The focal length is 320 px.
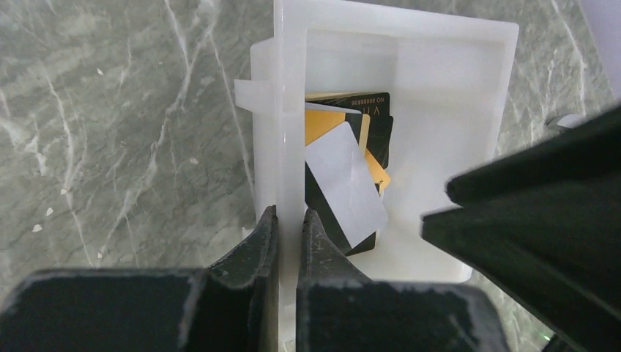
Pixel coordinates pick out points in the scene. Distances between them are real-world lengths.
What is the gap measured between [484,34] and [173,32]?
18.2 centimetres

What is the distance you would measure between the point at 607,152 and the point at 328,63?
14.3 cm

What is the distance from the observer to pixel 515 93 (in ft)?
1.03

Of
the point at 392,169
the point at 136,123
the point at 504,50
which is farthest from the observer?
the point at 392,169

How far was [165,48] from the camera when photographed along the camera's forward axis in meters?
0.20

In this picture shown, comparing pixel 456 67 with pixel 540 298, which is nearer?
pixel 540 298

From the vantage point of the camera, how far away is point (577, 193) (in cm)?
8.9

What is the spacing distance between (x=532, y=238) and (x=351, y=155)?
0.380 ft

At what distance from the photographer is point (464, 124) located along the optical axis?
175 mm

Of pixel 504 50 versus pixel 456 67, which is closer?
pixel 504 50

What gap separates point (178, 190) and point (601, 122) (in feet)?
0.69

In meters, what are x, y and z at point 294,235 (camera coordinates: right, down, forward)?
(-0.005, 0.019, 0.107)

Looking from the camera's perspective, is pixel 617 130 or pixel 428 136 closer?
pixel 617 130

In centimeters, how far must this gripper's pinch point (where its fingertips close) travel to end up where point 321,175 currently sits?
5.2

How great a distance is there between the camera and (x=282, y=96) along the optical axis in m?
0.11

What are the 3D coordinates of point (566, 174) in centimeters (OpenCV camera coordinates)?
(9.6, -0.1, 11.7)

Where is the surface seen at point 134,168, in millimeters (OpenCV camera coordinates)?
(-109, -6, 196)

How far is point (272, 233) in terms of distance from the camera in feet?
0.36

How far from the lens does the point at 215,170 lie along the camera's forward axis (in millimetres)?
213

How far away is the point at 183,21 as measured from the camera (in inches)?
8.10

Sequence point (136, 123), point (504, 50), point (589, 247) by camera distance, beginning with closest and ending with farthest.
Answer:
point (589, 247), point (504, 50), point (136, 123)

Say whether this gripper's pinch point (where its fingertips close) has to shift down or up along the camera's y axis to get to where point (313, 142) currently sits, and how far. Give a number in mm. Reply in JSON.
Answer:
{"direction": "up", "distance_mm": 39}

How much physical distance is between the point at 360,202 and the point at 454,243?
9.0 cm

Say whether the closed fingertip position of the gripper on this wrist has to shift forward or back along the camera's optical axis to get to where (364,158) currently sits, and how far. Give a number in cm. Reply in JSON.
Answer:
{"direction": "forward", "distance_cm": 6.0}

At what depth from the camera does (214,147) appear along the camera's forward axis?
21.2cm

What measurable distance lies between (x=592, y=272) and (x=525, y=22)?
1.059ft

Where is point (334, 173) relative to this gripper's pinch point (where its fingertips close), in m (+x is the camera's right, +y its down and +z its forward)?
(0.022, -0.020, 0.050)
